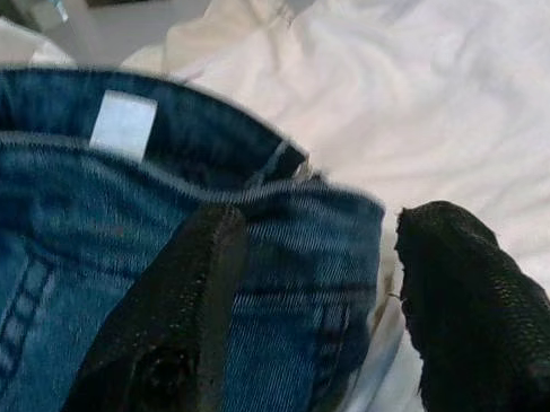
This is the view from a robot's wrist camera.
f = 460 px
i need the depth for the point at (214, 213)
(Unit: cm)

9.1

Along the viewing direction, how far away is the point at (183, 260) (cm)?

7.6

Find the depth of the point at (461, 81). (Unit: cm)

28.9

Camera distance of the point at (446, 277) (cm)?

7.8

Would you say the point at (366, 342) lies more than 23 cm from where the camera is?

no

Tell me which of the point at (256, 18) and the point at (442, 388) sits nearer to the lens.

point at (442, 388)

how far apart the point at (461, 81) and the point at (366, 342)
(Unit: cm)

20.3

